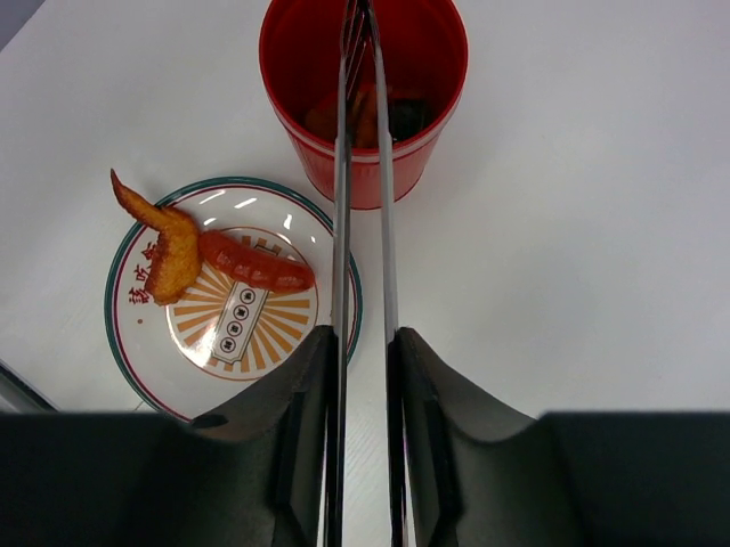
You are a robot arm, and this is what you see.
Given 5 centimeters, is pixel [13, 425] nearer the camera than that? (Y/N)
Y.
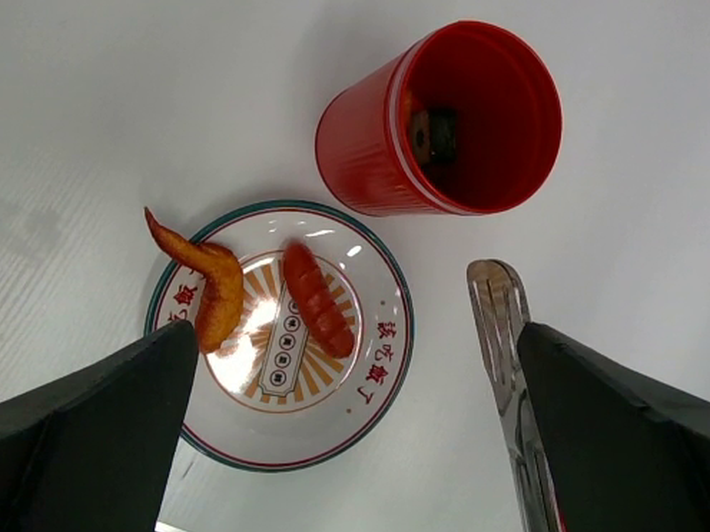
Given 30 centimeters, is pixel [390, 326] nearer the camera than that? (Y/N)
N.
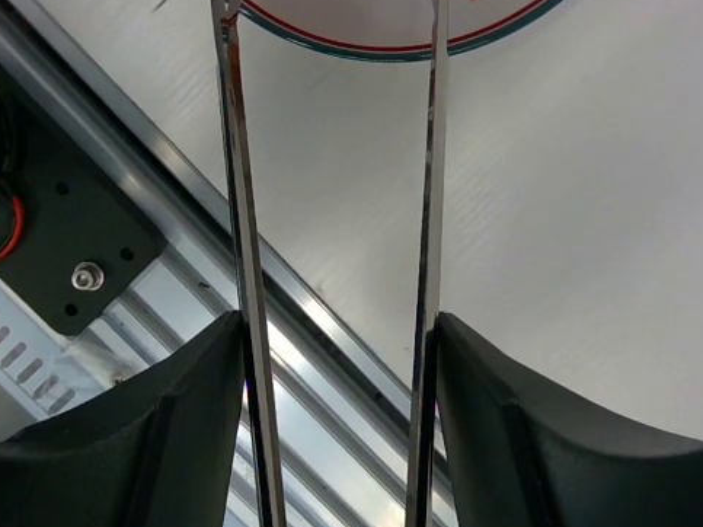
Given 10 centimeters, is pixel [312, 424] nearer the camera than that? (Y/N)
N.
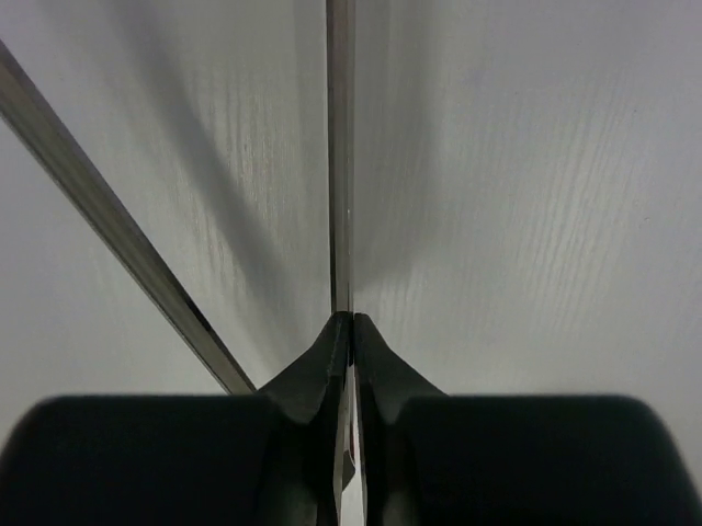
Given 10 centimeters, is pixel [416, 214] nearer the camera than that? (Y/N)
N.
